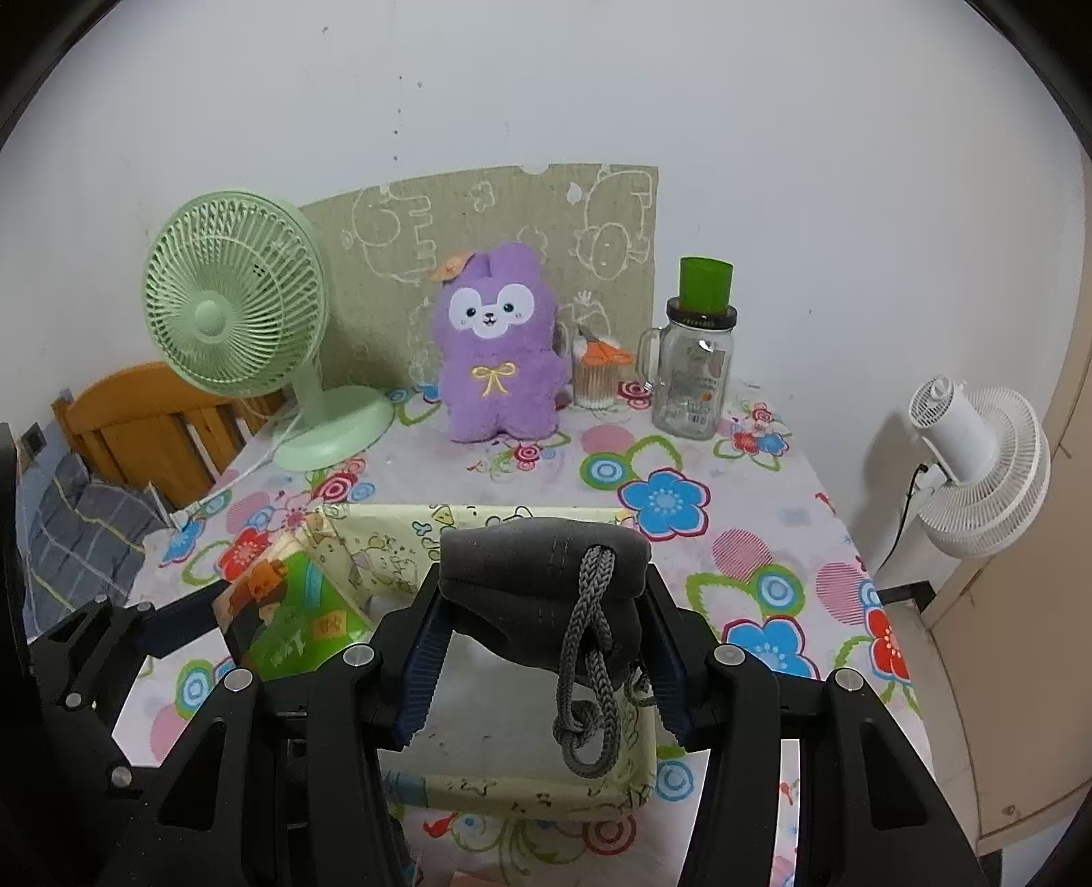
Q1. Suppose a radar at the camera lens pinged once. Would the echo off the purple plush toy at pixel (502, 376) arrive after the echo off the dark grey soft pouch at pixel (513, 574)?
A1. Yes

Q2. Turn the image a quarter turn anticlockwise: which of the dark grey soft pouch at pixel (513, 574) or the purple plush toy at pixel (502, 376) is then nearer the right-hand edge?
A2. The dark grey soft pouch

